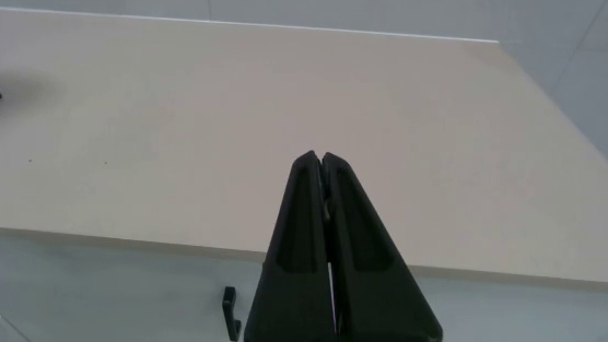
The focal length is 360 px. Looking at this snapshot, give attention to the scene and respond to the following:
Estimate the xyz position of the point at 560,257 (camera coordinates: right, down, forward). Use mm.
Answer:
(238, 80, 333)

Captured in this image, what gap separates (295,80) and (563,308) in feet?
1.36

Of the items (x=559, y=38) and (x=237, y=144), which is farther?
(x=559, y=38)

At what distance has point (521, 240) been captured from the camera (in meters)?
0.34

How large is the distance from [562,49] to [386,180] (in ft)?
2.27

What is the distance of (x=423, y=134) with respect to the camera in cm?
44.4

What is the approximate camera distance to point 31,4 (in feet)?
2.49

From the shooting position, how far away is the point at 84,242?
31.9 centimetres

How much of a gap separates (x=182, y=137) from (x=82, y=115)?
134mm

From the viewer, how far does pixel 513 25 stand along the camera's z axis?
0.76 meters

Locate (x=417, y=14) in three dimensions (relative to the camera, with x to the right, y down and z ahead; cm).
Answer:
(23.7, -32.8, 75.4)

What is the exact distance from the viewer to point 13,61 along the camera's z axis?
0.52 metres

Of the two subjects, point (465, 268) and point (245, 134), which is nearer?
point (465, 268)

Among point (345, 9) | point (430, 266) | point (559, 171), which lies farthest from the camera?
point (345, 9)

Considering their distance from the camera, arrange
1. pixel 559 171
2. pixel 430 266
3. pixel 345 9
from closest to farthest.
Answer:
pixel 430 266 → pixel 559 171 → pixel 345 9

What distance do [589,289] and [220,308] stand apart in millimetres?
381

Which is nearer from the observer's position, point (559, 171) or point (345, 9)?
point (559, 171)

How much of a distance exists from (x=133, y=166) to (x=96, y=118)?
0.11m

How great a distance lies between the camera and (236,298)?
0.40m

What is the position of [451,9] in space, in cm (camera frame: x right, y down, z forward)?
(30.4, -33.6, 74.4)

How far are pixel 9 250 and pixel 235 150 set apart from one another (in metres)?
0.26

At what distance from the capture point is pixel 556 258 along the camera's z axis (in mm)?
332

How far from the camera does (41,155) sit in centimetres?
37.2
